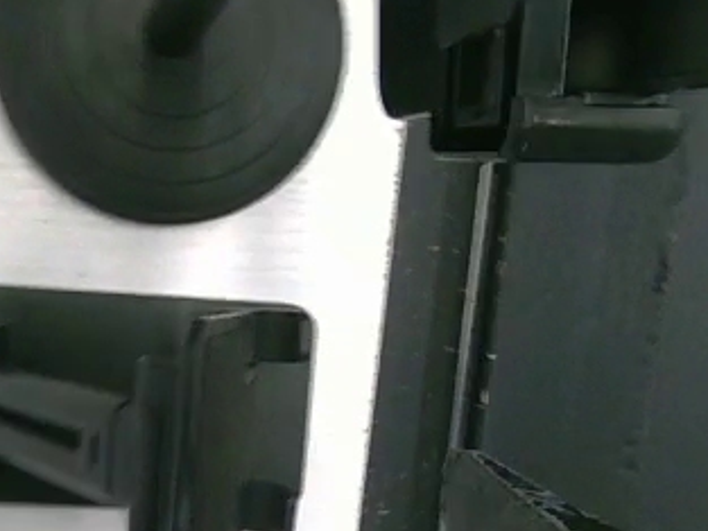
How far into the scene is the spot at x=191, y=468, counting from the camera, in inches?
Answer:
I'd estimate 7 in.
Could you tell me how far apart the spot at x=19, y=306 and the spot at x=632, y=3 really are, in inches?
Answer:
Roughly 8 in.
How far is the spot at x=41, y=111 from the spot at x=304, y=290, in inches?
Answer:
Somewhere around 4 in.
